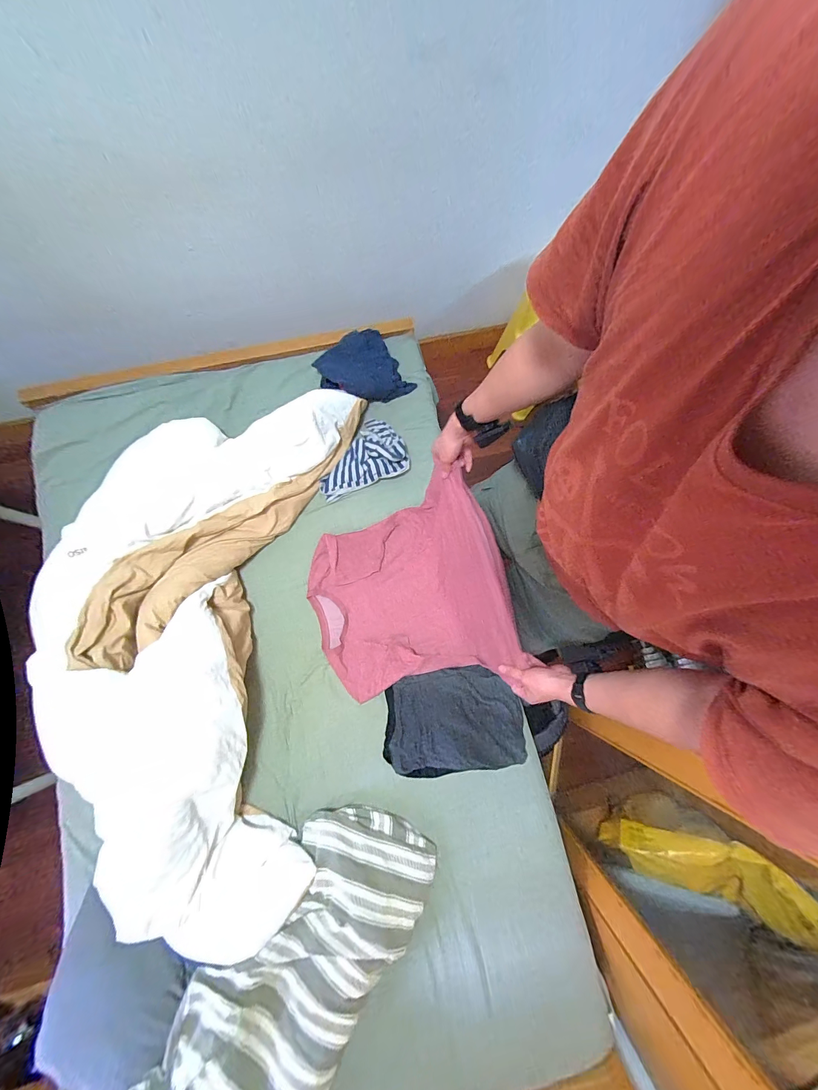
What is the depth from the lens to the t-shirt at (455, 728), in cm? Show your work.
Edge pixels: (386, 722), (524, 722)
Physical size parallel to the image plane ≈ 35.8 cm
Apparent size = 524 − 386 = 138 px
Focal length ≈ 350 px
Distance = focal length × physical size / apparent size = 350 × 35.8 / 138 = 90.8 cm
